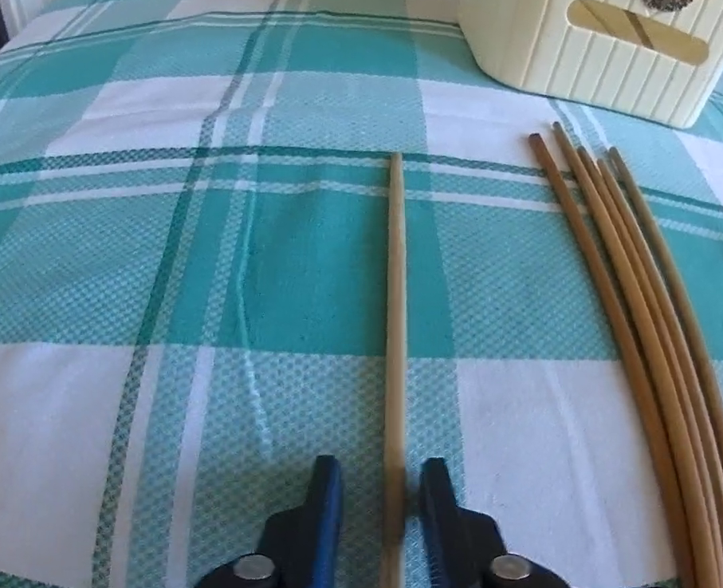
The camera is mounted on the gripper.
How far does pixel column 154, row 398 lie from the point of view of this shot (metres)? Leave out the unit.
0.131
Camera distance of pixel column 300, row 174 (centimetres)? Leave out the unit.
19.3
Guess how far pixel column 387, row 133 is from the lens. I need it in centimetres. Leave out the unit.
21.4
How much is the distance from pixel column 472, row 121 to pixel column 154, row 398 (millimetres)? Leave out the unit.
188
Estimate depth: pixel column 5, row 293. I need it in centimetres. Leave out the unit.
15.0
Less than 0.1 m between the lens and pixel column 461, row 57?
No
